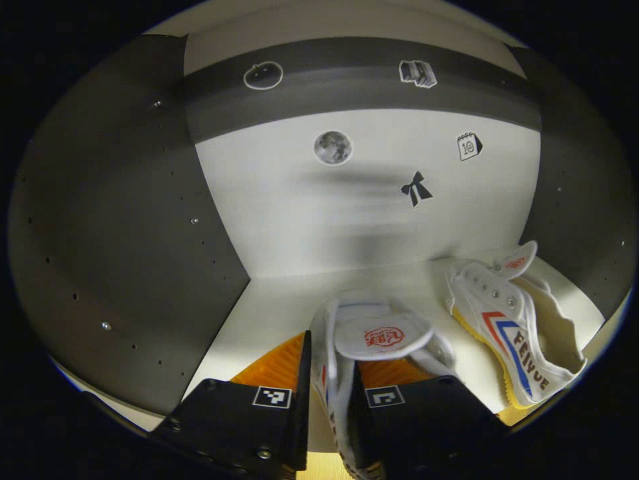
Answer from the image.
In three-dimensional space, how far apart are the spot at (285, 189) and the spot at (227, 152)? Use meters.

approx. 0.084 metres

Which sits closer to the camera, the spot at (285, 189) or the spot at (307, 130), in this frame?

the spot at (307, 130)

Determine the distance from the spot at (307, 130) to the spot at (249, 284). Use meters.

approx. 0.251 metres

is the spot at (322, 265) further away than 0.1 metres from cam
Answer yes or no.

yes

